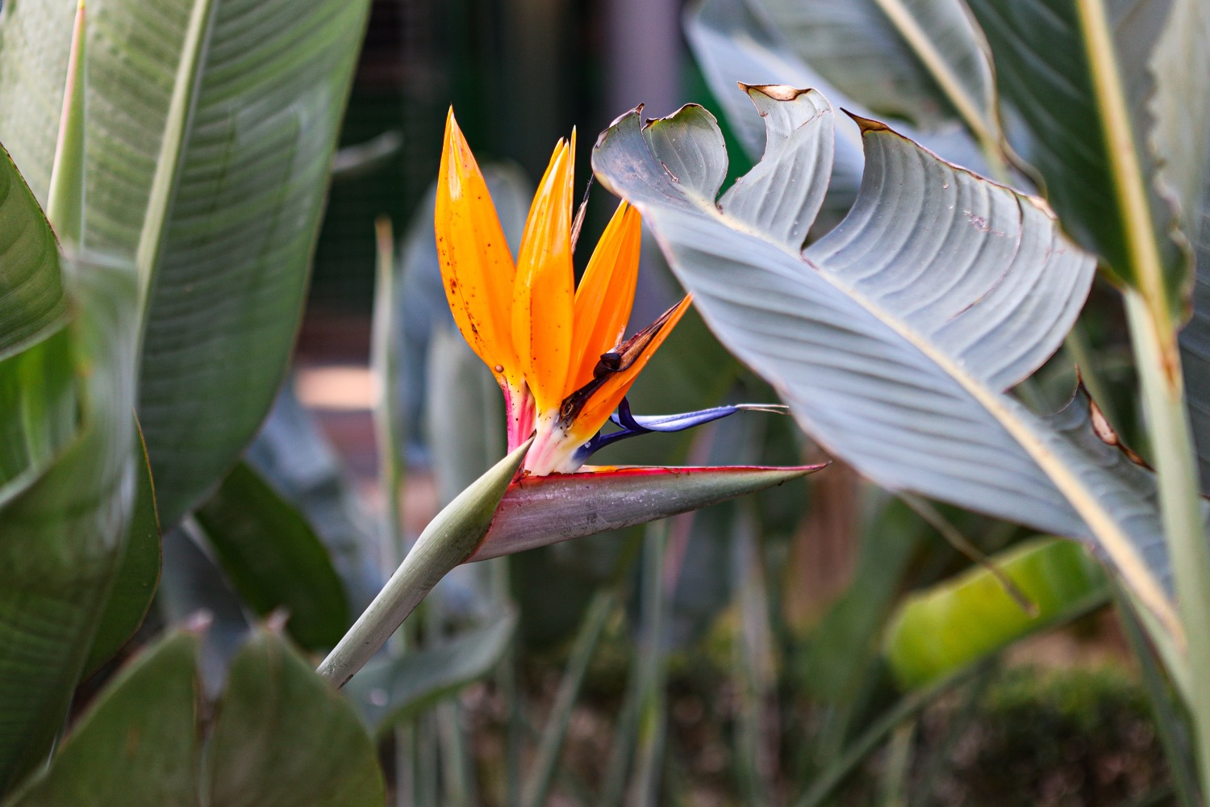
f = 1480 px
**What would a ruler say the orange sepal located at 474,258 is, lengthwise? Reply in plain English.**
The maximum extent of the orange sepal located at 474,258 is roughly 11.6 centimeters.

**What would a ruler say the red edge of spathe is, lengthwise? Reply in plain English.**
The maximum extent of the red edge of spathe is roughly 12.9 centimeters.

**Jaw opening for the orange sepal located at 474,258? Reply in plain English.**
A gripper closing on the orange sepal located at 474,258 needs an opening of about 2.9 centimeters.

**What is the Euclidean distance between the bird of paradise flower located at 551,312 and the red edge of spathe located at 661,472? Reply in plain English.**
Taking depth into account, the bird of paradise flower located at 551,312 and the red edge of spathe located at 661,472 are 8.2 centimeters apart.

